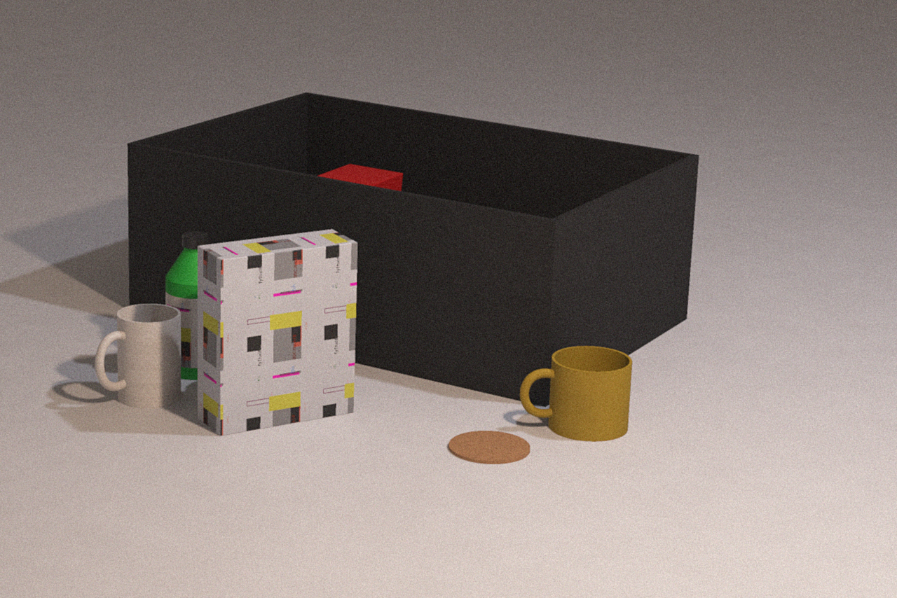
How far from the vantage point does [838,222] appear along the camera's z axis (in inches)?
124.67

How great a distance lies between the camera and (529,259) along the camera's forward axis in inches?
90.66

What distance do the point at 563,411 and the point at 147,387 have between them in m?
0.464

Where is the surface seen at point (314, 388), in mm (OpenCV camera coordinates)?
(-148, 99, 2264)

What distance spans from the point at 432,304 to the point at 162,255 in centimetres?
39.3

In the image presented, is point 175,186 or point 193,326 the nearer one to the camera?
point 193,326

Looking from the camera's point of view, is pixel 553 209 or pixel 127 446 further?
pixel 553 209

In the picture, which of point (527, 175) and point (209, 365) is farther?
point (527, 175)

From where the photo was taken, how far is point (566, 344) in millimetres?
2359

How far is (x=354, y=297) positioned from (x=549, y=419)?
25.6 centimetres

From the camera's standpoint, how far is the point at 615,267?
2441 millimetres

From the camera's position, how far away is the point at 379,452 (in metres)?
2.191

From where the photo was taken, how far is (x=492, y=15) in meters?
4.874

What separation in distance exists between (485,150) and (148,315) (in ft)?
2.028

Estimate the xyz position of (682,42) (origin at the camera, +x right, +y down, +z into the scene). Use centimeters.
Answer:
(52.8, -57.9, 461.6)

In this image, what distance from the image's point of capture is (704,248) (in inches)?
117.93

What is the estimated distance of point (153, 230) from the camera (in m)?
2.567
